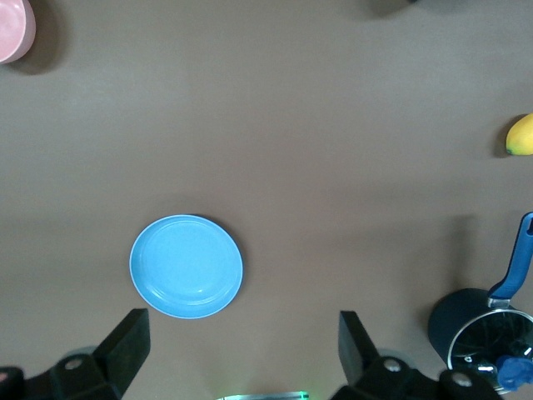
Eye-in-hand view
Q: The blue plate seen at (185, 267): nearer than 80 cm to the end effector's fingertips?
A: yes
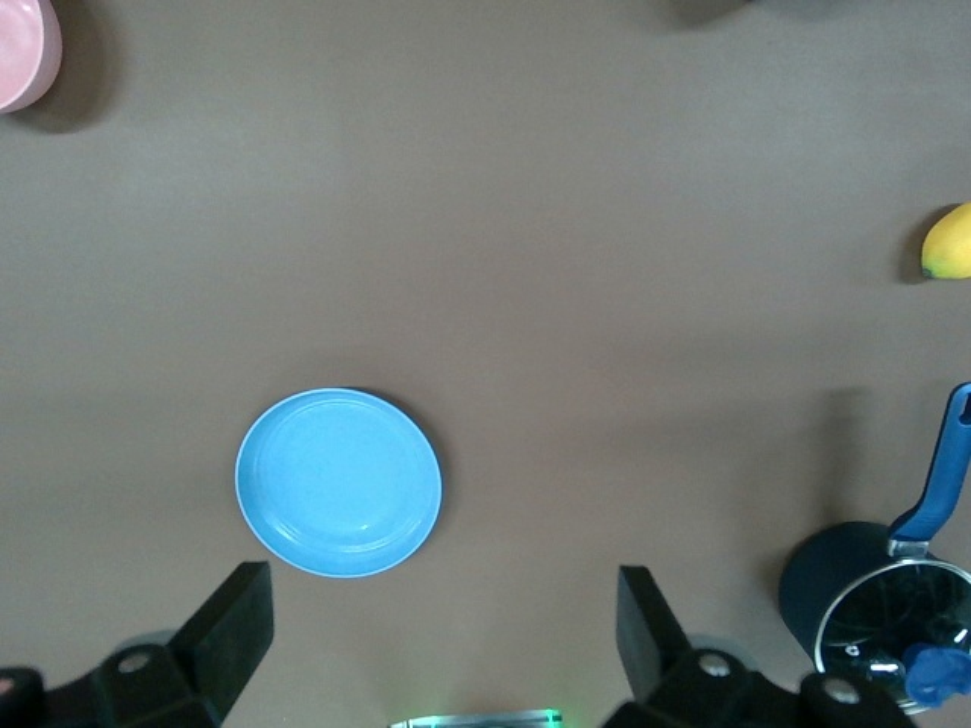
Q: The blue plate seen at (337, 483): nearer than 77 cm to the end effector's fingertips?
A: yes
